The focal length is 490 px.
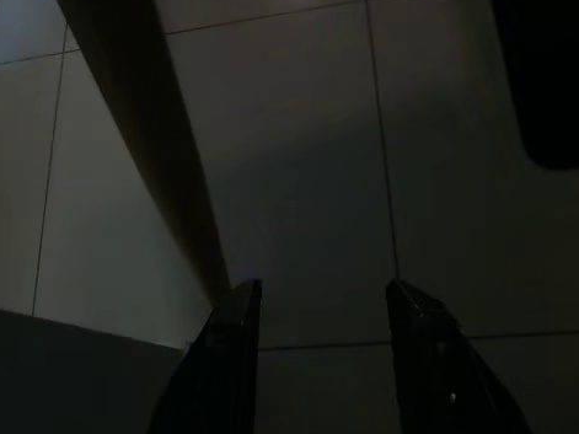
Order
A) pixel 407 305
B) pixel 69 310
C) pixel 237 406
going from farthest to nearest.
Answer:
pixel 69 310 → pixel 407 305 → pixel 237 406

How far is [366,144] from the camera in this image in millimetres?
781

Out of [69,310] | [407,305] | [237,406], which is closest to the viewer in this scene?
[237,406]

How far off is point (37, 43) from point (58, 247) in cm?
41.9

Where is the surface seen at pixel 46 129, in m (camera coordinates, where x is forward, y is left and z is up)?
(0.885, 0.437, 0.156)

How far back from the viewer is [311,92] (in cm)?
82.4

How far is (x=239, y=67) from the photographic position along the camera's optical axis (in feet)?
2.824

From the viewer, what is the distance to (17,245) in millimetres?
826

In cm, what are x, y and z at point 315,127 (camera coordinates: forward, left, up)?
(80.5, -4.2, 14.4)

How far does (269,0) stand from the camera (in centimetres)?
89.2

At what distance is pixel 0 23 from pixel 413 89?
0.815 metres

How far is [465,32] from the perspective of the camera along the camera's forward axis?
81.2 cm

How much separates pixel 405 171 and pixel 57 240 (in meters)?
0.577

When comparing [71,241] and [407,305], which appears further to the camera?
[71,241]

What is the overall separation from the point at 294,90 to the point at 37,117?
0.472 m

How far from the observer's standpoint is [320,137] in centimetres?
79.8

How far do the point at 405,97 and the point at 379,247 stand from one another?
0.827 feet

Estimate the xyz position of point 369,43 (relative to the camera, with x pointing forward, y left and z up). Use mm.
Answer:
(833, -133, 288)

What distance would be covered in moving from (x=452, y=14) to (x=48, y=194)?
2.451 ft

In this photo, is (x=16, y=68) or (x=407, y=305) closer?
(x=407, y=305)

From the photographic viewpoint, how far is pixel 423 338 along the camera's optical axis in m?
0.086

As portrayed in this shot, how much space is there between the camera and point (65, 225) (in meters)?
0.821

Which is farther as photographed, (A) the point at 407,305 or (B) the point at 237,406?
(A) the point at 407,305
